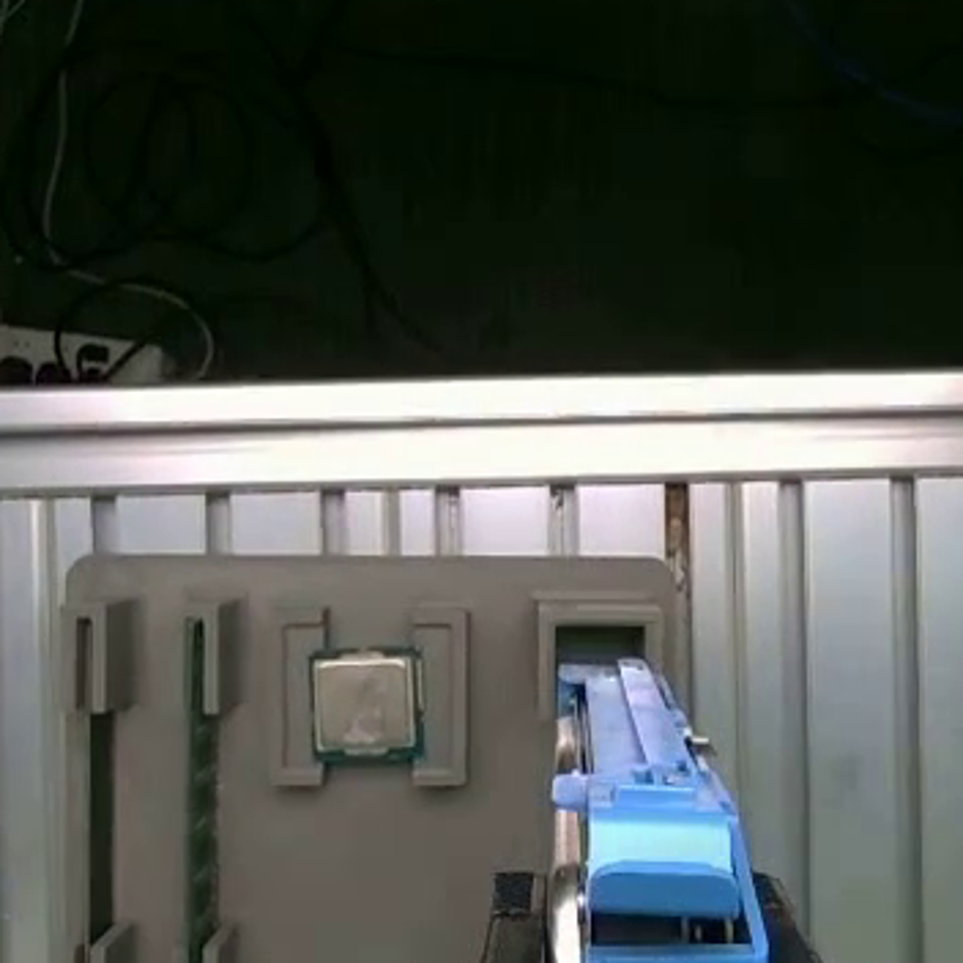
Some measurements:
1. Planning a pinch grasp on the processor chip located at (362,690): how wide is it in cm?
3.5 centimetres
2. Camera-to-processor chip located at (362,690) range in cm?
35.6 centimetres
